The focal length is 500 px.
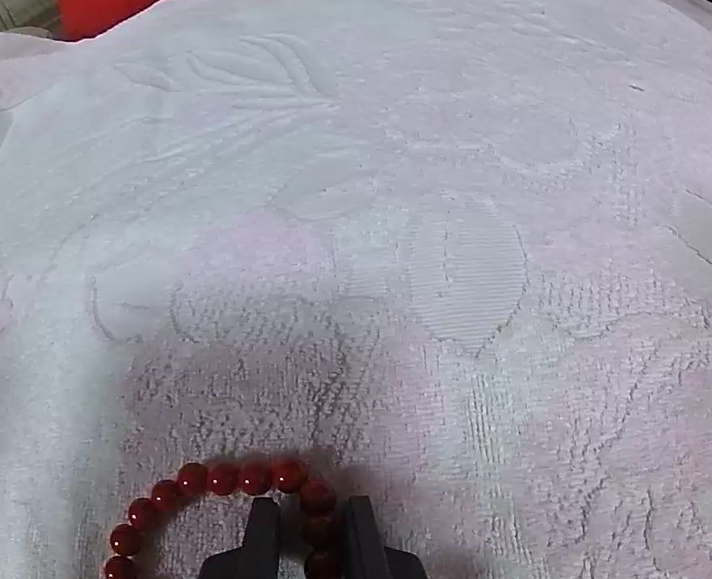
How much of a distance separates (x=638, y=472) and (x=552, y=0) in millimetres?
319

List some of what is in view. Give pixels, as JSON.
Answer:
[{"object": "red bead bracelet", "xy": [216, 480]}]

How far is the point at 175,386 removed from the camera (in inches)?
5.80

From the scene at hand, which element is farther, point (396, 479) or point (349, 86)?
point (349, 86)

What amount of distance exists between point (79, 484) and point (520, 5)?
364 mm

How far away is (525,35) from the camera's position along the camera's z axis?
257mm

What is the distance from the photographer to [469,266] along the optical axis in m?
0.160

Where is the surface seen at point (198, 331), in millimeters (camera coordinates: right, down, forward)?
(-52, 13, 158)

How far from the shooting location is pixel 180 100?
26.3 centimetres

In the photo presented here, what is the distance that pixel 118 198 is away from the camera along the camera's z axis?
209mm

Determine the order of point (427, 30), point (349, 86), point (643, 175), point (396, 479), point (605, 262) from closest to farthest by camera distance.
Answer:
point (396, 479) < point (605, 262) < point (643, 175) < point (349, 86) < point (427, 30)

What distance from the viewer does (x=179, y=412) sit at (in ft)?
0.467

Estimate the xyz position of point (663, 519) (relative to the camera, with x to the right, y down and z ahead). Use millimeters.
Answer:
(85, 56, 105)

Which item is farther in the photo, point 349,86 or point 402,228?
point 349,86

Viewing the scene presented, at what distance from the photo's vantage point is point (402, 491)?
0.394 ft

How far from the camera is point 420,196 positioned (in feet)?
0.589

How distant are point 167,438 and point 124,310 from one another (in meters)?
0.057

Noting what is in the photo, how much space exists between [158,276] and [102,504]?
0.276 ft
